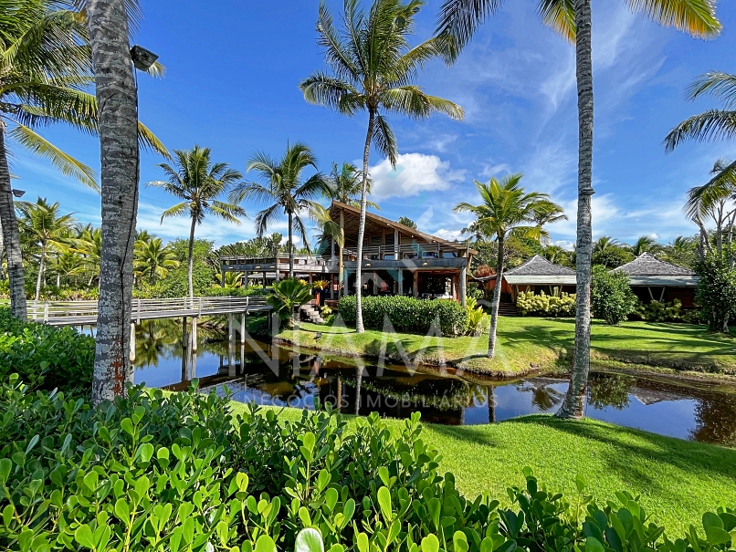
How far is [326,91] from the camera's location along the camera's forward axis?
44.4 feet

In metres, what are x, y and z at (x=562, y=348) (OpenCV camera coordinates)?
(7.67, 2.89, 12.91)

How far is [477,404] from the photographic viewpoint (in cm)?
875

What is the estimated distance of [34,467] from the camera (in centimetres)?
138

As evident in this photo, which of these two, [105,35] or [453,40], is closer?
[105,35]

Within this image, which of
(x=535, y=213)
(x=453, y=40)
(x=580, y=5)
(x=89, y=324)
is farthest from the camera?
(x=89, y=324)

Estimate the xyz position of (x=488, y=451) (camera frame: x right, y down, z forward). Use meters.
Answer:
(1.80, 2.60, 4.85)

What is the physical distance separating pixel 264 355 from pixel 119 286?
13005 millimetres

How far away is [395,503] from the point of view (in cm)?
131

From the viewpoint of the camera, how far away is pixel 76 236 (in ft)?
106

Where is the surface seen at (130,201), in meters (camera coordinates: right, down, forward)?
(-2.02, -0.64, 2.77)

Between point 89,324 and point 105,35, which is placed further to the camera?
point 89,324

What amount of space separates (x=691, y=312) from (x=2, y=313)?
2895 centimetres

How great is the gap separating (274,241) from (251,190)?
28.5 m

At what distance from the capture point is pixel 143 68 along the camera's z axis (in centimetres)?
302

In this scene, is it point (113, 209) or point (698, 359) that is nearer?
point (113, 209)

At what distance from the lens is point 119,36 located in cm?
278

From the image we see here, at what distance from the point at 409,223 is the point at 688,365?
33.0 meters

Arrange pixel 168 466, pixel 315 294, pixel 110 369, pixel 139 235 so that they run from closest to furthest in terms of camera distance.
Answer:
pixel 168 466
pixel 110 369
pixel 315 294
pixel 139 235

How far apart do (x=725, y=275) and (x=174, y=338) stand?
28303 millimetres

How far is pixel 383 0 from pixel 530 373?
1416cm

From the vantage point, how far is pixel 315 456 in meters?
1.45

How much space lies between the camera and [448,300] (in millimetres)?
14883
